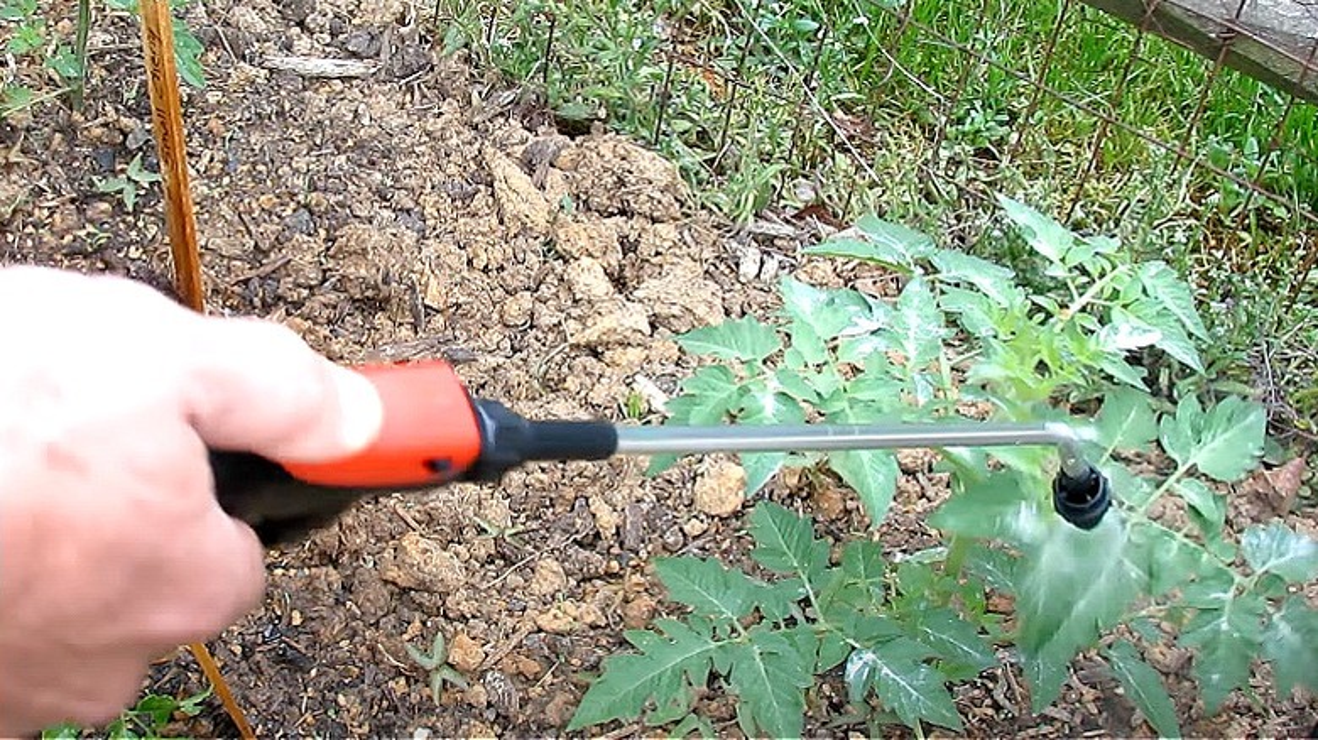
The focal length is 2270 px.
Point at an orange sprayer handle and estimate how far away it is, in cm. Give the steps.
Pixel: (403, 451)
Edges: (217, 495), (612, 424)
Span in pixels = √((612 - 217)² + (495 - 424)²) = 401 px
Actual span ≈ 13.5 cm
Distance = focal length · actual span / span in pixels = 2270 · 13.5 / 401 = 76.4 cm
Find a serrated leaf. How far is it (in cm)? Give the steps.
Pixel: (1073, 593)
Edges: (1031, 698), (1112, 517)
Span in pixels = √((1112 - 1031)² + (698 - 517)²) = 198 px
Actual span ≈ 7.7 cm
Distance = focal length · actual span / span in pixels = 2270 · 7.7 / 198 = 88.3 cm
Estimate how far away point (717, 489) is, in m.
1.185
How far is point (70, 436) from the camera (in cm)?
68.6
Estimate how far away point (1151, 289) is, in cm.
101.7
